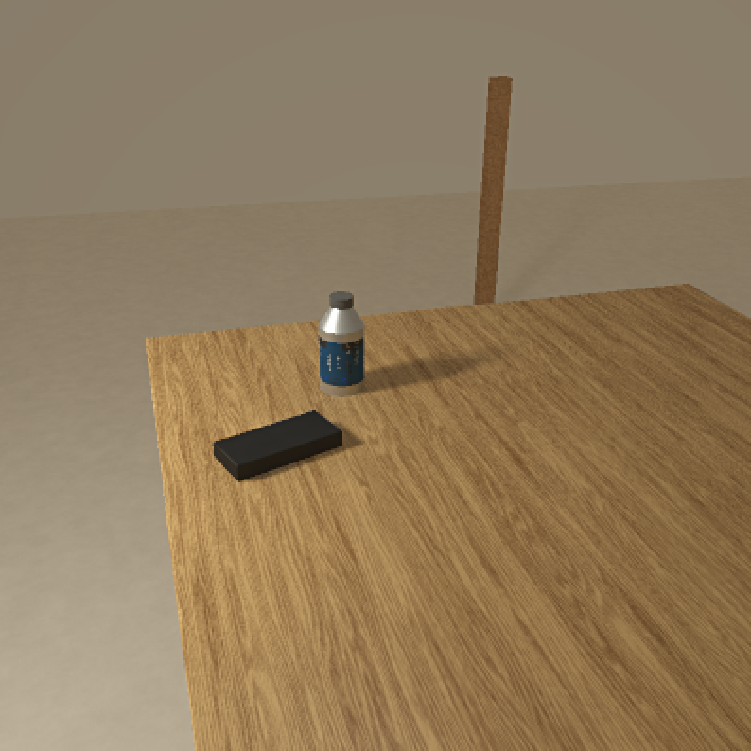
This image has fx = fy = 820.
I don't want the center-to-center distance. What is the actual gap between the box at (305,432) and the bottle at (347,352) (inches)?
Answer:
3.0in
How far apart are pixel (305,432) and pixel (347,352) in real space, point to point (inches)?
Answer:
5.5in
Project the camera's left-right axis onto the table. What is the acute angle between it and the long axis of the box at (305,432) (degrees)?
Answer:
35 deg
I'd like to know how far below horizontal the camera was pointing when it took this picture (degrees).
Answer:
26 deg
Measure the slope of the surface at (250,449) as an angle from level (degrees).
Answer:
1 deg
